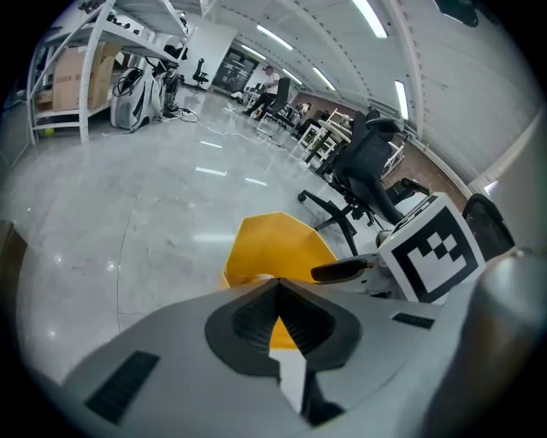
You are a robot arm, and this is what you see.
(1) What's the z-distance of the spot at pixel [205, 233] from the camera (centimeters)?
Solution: Roughly 44.7 centimeters.
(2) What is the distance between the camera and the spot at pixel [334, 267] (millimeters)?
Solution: Roughly 191 millimeters.
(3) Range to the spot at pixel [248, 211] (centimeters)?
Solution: Somewhere near 64.4 centimeters.
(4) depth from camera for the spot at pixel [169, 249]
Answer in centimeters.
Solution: I'd say 33.8 centimeters.
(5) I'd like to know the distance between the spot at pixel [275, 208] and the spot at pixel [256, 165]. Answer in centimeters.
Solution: That's roughly 49.5 centimeters.
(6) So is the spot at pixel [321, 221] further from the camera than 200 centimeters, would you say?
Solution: no
